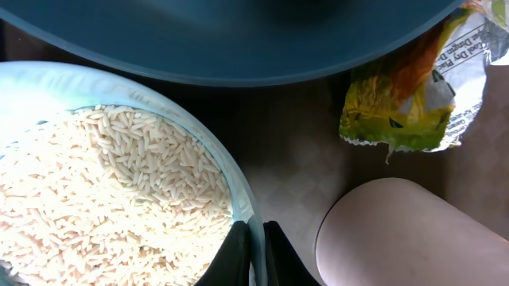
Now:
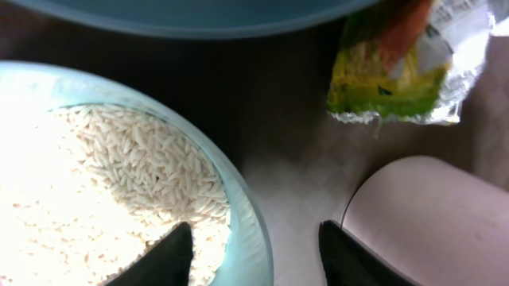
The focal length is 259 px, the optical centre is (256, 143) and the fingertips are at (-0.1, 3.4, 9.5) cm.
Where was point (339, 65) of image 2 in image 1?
[351, 95]
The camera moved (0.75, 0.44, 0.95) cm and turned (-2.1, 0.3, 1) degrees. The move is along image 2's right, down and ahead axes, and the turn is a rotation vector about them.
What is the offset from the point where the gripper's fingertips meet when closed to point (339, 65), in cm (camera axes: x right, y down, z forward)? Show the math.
In image 1: (351, 95)
Lens distortion: small
Without the rotation = (351, 95) rotated by (2.1, -0.3, -1) degrees = (349, 84)
Disparity in y = 84 - 65 = 19 px
Pixels from centre = 84 - 143 = -59 px
Depth = (focal length * move down - pixels from centre * move ahead) / disparity = (259 * 0.44 - (-59) * 0.95) / 19 = (113.96 - (-56.05)) / 19 = 170.01 / 19 = 8.9 cm
Right of the camera = (x - centre x) * depth / focal length = (339 - 256) * 8.9 / 259 = 2.9 cm
Down from the camera = (y - centre y) * depth / focal length = (65 - 143) * 8.9 / 259 = -2.7 cm
Offset = (right, down, depth) - fingertips = (2.9, -2.7, 8.9) - (-0.1, 3.4, 9.5) = (3.0, -6.1, -0.6) cm
Is that point where the fingertips would close? no
